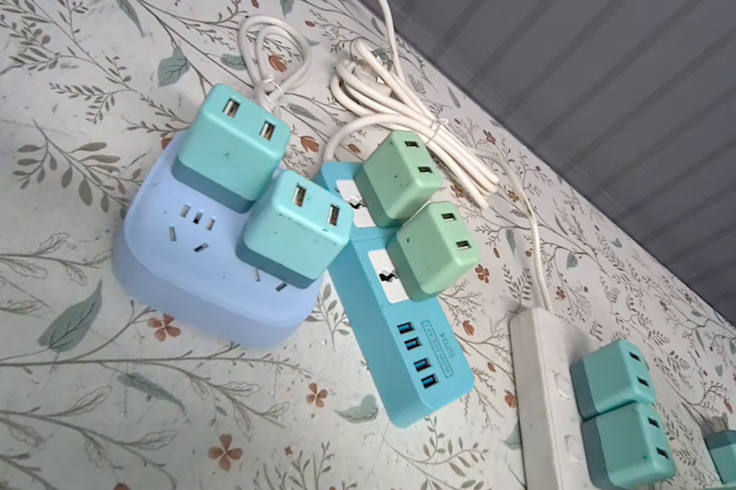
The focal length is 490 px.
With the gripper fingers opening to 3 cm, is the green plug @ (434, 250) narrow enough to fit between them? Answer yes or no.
no
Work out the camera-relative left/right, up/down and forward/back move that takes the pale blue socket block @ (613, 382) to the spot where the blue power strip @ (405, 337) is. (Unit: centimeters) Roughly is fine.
14 to the left, 4 up, 5 back
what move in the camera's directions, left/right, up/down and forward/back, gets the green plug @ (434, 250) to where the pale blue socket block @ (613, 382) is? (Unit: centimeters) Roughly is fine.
12 to the right, 8 down, 5 forward
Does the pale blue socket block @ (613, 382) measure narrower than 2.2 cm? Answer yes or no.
no
